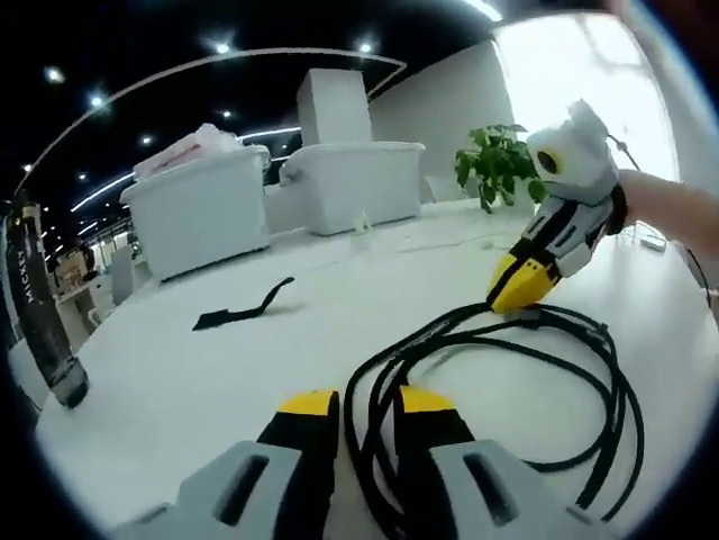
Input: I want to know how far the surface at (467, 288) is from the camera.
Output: 23.6 centimeters.
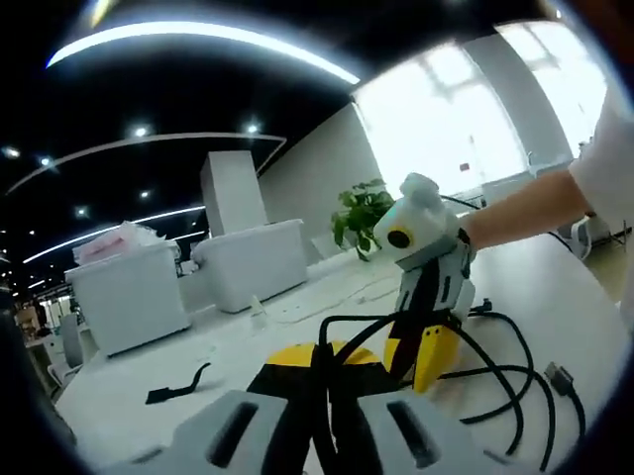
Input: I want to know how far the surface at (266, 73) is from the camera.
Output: 177.5 centimeters.
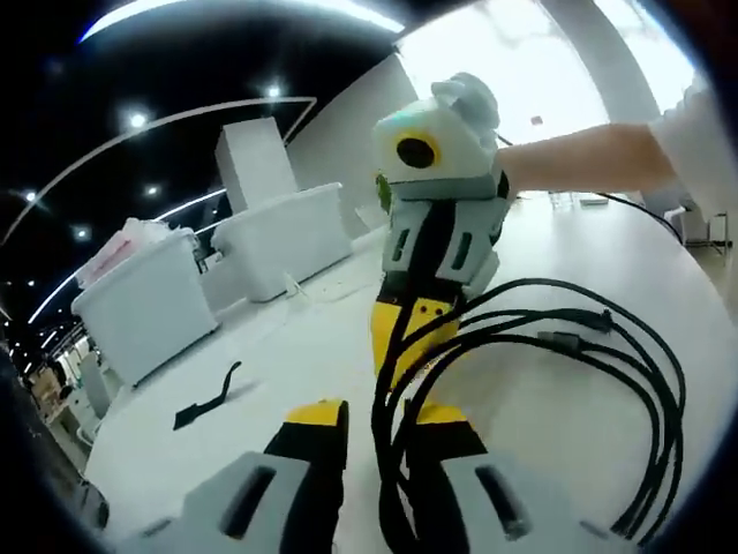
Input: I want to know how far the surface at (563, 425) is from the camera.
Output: 8.2 centimeters.
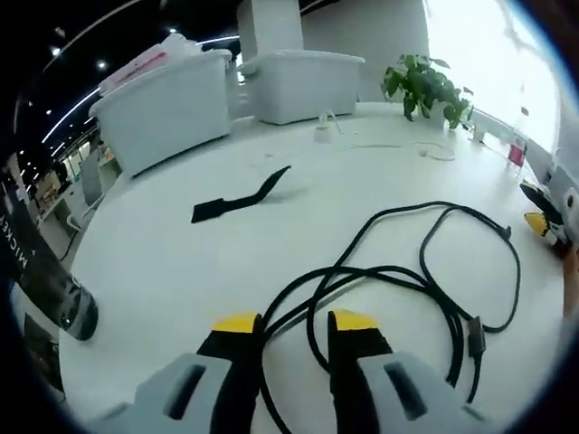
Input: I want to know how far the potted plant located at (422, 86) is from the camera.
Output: 47.0 centimeters.
